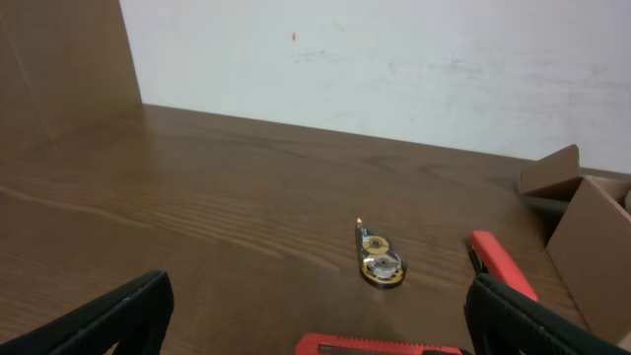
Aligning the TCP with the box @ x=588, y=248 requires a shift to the right.
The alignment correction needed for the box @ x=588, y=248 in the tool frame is 0.257 meters to the right and 0.120 meters down.
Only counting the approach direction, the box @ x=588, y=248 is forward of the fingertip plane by 0.171 meters.
